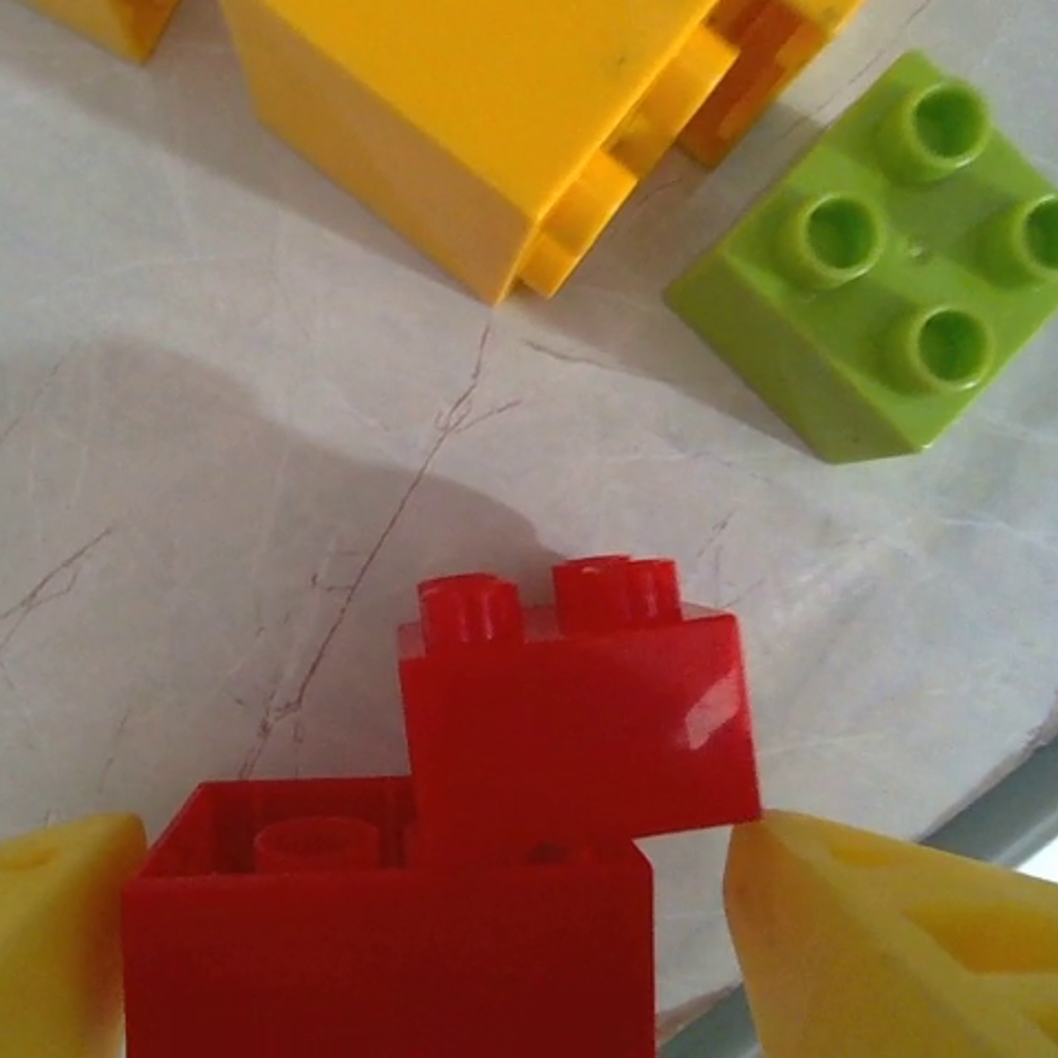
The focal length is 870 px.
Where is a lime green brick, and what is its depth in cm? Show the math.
Pixel: (895, 256)
Opposite edges: (792, 168), (997, 371)
Span in pixels = √((997 − 792)² + (371 − 168)²) = 289 px
Real span ≈ 3.0 cm
Distance from the camera = focal length × real span ÷ span in pixels = 870 × 3.0 ÷ 289 = 9.0 cm
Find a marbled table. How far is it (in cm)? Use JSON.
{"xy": [25, 441], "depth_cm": 10.6}
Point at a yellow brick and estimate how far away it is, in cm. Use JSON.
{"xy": [463, 109], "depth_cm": 7.7}
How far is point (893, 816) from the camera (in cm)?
11.1
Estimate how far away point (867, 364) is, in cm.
9.2
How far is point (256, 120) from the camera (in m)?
0.107
